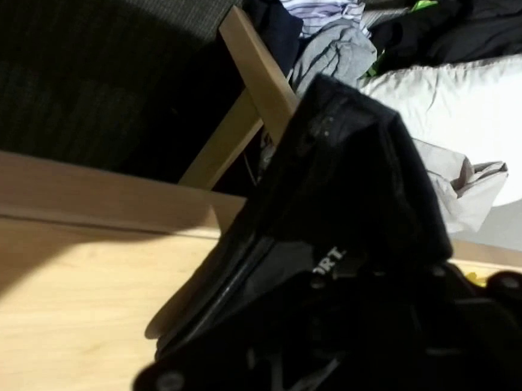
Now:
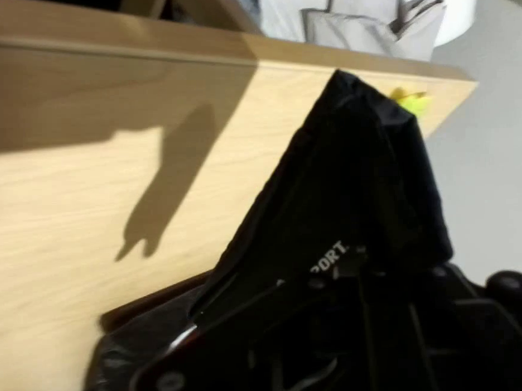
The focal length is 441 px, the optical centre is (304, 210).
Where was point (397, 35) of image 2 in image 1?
[458, 193]
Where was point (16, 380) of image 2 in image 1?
out of view
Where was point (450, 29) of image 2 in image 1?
[508, 194]
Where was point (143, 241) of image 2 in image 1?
hidden
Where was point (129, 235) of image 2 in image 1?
hidden
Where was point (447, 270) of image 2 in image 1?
on the gripper
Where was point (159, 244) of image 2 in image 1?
hidden
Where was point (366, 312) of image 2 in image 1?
on the gripper
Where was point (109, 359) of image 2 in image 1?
out of view
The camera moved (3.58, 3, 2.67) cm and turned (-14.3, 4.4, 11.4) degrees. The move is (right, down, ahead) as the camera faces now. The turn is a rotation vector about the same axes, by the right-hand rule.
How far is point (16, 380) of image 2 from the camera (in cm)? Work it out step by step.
In image 1: out of view, so can't triangulate
Depth by eye ≈ 38.6 cm
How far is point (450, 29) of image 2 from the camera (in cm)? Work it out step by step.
In image 1: (508, 194)
Lens distortion: small
With the camera's turn undone = (508, 194) rotated by (14.3, -4.4, -11.4) degrees = (459, 45)
Shift in y = 45 - 29 = 16 px
Pixels from centre = 45 - 210 = -165 px
Depth = (focal length × move down - pixels from centre × move ahead) / shift = (441 × 3 - (-165) × 2.67) / 16 = (1323 - (-440.55)) / 16 = 1763.55 / 16 = 110.2 cm
